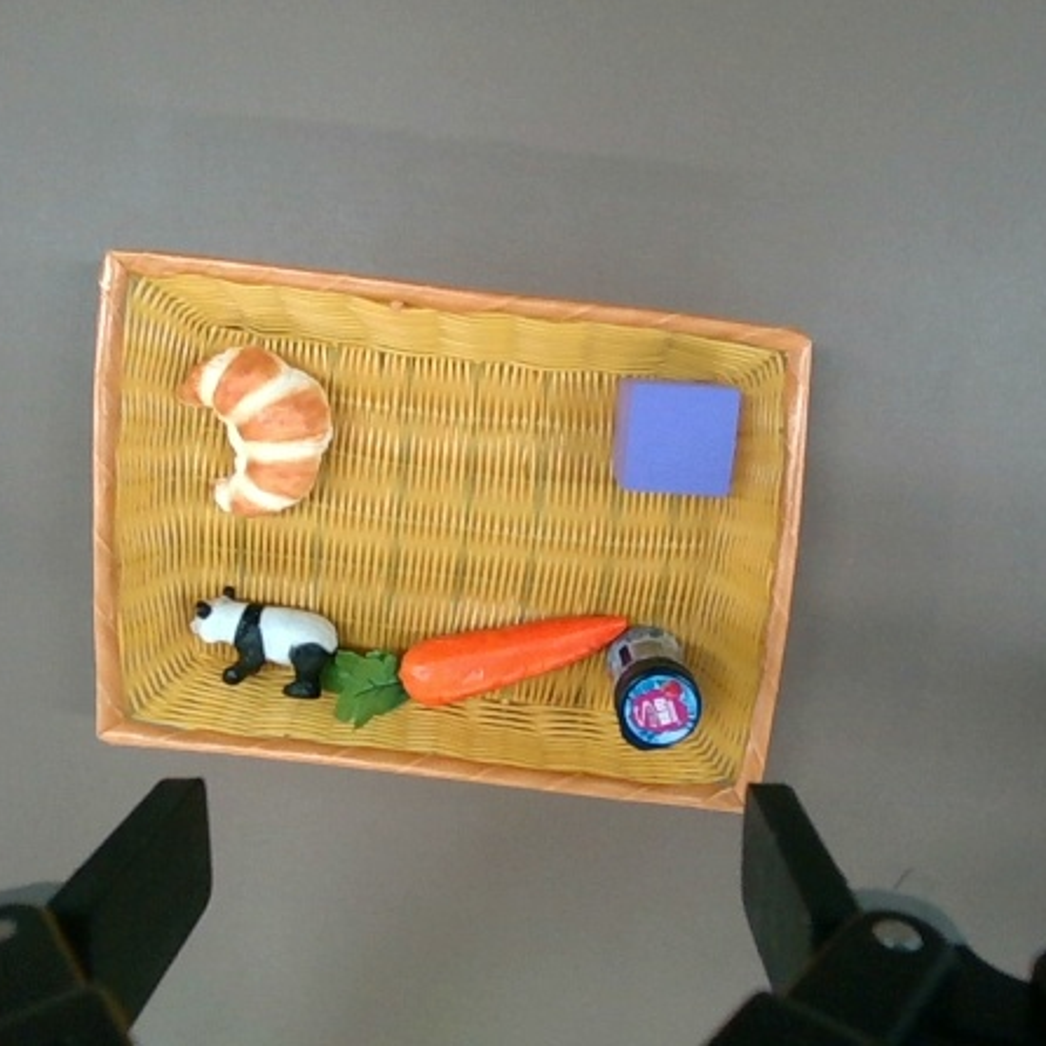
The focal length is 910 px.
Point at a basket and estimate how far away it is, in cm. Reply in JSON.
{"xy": [465, 507], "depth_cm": 57.6}
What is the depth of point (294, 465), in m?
0.53
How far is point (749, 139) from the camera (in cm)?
55.2
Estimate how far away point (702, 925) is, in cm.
62.3
